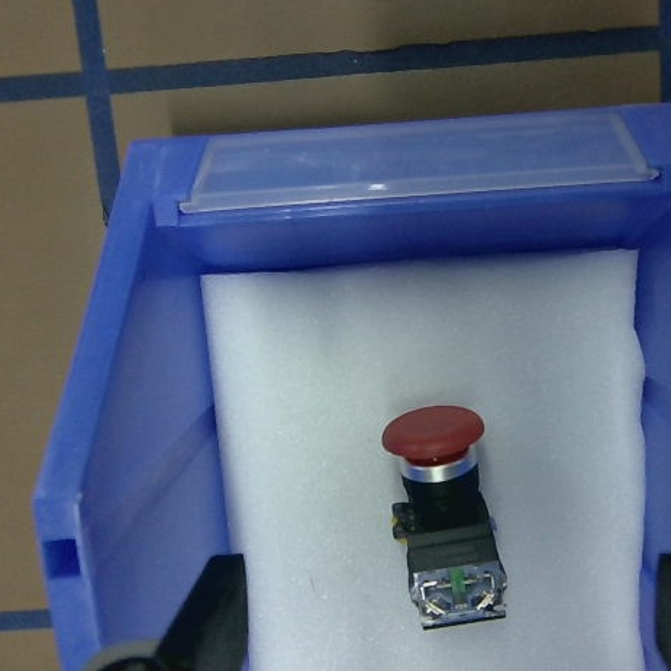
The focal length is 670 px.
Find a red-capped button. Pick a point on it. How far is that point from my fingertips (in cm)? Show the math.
Where the fingertips would meet: at (457, 566), depth: about 16.0 cm
Red-capped button: at (438, 432), depth: about 24.7 cm
Forward = object depth - fingertip depth = 24.7 - 16.0 = 8.7 cm
Right of the fingertips: about -0.1 cm
Down from the fingertips: about -1.8 cm
Straight-line distance = sqrt(forward^2 + right^2 + down^2) = sqrt(8.7^2 + (-0.1)^2 + (-1.8)^2) = 8.9 cm
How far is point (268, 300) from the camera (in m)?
0.260
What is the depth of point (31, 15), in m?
0.269
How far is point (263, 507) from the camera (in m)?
0.271
